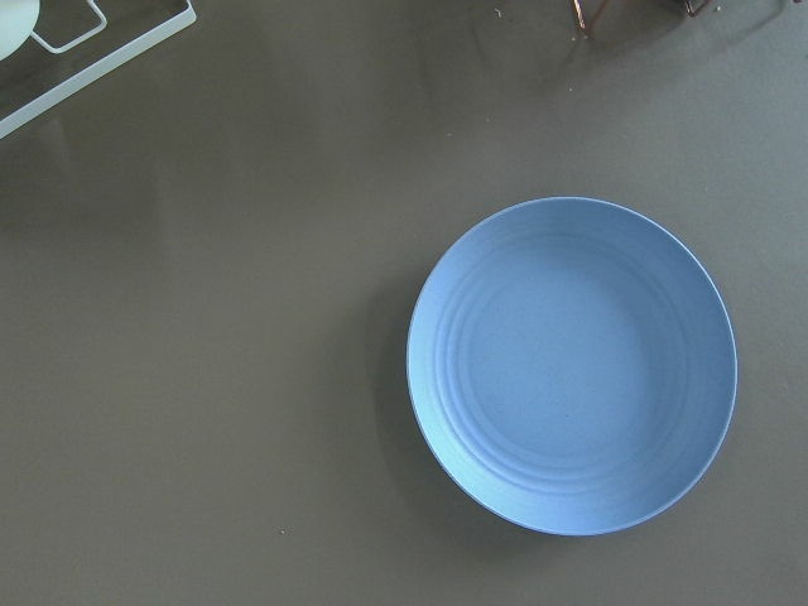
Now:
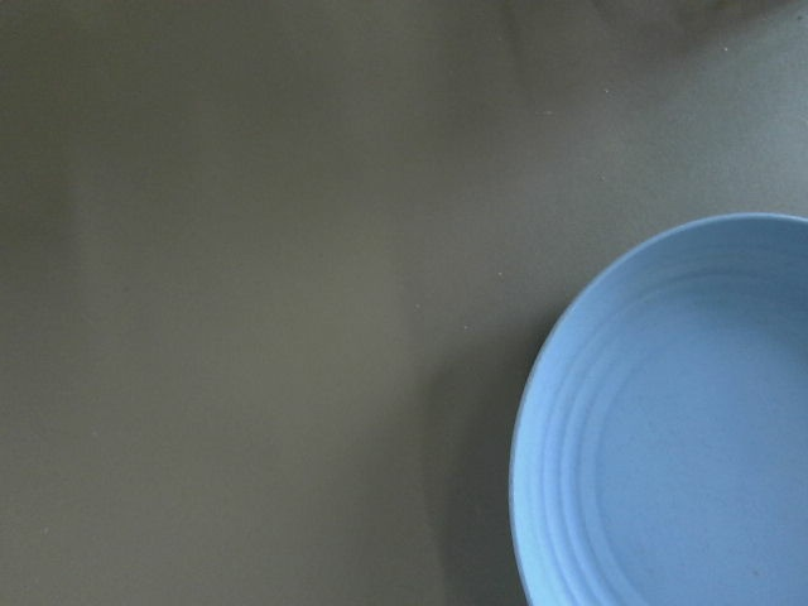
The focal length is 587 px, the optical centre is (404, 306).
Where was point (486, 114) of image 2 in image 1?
[410, 136]
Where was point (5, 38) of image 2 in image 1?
[116, 92]
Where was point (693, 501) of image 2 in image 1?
[531, 374]
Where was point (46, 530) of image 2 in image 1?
[146, 381]
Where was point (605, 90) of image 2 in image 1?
[488, 119]
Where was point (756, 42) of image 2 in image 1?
[593, 84]
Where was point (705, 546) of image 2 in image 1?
[537, 401]
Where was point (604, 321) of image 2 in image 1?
[474, 263]
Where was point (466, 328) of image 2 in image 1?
[394, 269]
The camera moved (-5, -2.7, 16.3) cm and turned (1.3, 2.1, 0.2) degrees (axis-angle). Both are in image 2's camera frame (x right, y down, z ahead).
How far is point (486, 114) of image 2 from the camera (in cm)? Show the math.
Match in image 1: (410, 136)
Lens distortion: small
Corrected for the turn = (410, 136) rotated by (-1.3, -2.1, -0.2) degrees = (388, 150)
Disparity in x = 388 - 486 = -98 px
Pixels from centre = 388 - 404 = -16 px
Depth = (focal length · move right - pixels from centre · move ahead) / disparity = (587 · (-5) - (-16) · 16.3) / (-98) = (-2935 - (-260.8)) / (-98) = -2674.2 / (-98) = 27.3 cm
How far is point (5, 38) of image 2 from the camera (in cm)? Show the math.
Match in image 1: (116, 92)
Lens distortion: small
Corrected for the turn = (116, 92) rotated by (-1.3, -2.1, -0.2) degrees = (91, 104)
Disparity in x = 91 - 5 = 86 px
Pixels from centre = 91 - 404 = -313 px
Depth = (focal length · move right - pixels from centre · move ahead) / disparity = (587 · (-5) - (-313) · 16.3) / 86 = (-2935 - (-5101.9)) / 86 = 2166.9 / 86 = 25.2 cm
